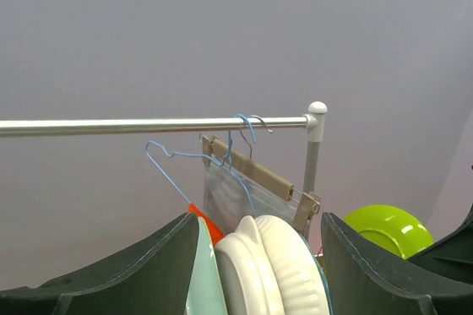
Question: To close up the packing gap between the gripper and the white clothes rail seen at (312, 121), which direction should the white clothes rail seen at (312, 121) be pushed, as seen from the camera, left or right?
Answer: left

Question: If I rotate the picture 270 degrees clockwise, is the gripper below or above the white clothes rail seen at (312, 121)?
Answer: below

